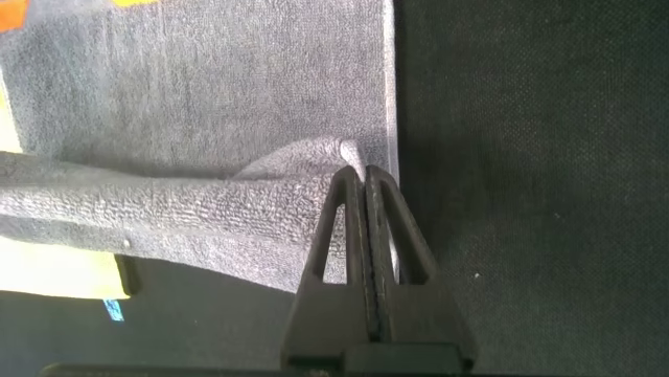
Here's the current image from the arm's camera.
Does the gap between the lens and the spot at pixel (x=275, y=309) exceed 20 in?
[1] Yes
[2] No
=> [2] No
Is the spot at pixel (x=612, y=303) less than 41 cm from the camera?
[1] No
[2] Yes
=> [2] Yes
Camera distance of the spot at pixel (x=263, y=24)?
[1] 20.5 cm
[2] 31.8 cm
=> [1] 20.5 cm
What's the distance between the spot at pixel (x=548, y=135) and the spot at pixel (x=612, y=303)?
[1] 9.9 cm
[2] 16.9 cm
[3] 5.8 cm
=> [1] 9.9 cm
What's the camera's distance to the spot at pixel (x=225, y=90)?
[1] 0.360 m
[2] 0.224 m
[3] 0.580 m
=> [2] 0.224 m
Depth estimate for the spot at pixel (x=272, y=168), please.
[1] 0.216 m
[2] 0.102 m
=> [1] 0.216 m
